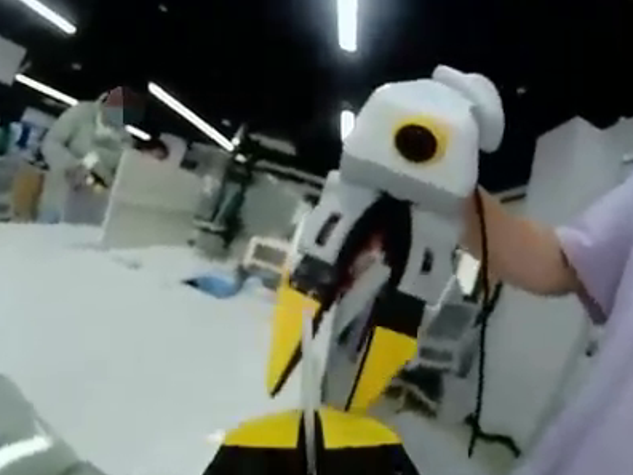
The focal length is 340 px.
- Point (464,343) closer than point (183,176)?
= nope
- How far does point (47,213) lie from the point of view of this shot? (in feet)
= 3.9
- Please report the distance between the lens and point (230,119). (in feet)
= 17.6
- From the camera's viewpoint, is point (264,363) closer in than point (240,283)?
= yep
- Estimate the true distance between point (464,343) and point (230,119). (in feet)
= 15.9
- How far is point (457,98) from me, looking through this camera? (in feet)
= 0.6
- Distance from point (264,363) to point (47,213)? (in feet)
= 4.2
